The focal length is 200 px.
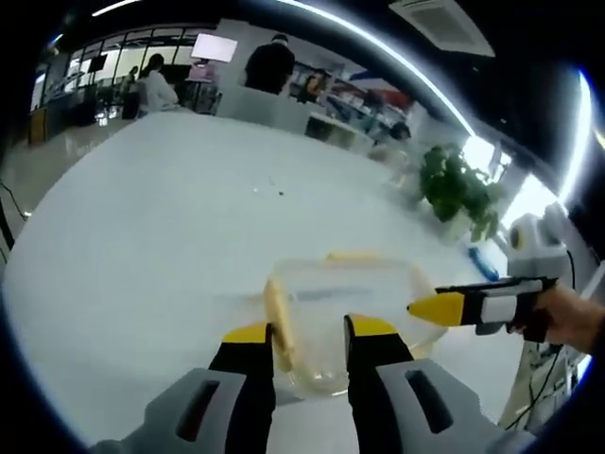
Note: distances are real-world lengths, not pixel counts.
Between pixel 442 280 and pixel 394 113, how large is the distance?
16.942ft

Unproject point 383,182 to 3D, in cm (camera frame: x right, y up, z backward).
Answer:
(30.7, 18.7, -76.7)

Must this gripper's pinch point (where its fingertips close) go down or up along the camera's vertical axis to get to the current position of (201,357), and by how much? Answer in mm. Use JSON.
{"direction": "down", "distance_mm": 55}

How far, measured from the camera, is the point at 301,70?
3.524 m

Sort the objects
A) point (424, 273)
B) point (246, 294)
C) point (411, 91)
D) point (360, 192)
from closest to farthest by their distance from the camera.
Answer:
point (246, 294)
point (424, 273)
point (360, 192)
point (411, 91)

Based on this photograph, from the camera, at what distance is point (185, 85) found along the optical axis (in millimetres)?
2188

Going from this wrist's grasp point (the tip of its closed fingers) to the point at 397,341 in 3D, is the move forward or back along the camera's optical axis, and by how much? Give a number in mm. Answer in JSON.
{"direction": "back", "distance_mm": 52}

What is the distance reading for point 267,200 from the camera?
33.6cm

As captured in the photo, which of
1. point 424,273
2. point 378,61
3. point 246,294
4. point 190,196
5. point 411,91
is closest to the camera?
point 246,294

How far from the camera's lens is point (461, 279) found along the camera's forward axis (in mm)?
387

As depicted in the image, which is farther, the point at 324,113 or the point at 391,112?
the point at 391,112

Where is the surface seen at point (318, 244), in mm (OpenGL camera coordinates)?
(14, -24, -292)

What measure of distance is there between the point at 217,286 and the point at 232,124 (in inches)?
28.17

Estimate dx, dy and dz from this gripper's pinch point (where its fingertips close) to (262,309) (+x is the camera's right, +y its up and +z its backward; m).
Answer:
(-0.042, -0.029, -0.056)

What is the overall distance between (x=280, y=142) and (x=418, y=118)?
17.921 feet

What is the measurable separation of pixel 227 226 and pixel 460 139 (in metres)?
5.908

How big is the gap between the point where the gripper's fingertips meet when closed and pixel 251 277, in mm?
100

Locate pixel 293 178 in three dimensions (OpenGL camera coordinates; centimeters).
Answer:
(-3.3, 11.2, -44.6)

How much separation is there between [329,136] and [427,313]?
362.6 cm

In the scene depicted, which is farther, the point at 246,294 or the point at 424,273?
the point at 424,273

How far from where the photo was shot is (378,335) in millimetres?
80

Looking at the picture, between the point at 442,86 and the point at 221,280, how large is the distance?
16.354 ft

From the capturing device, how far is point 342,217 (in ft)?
1.264

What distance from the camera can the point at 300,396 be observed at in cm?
12.2

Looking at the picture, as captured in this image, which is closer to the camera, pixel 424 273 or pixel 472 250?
pixel 424 273

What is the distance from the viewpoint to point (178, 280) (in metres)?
0.164

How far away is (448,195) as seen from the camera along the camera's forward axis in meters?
0.509
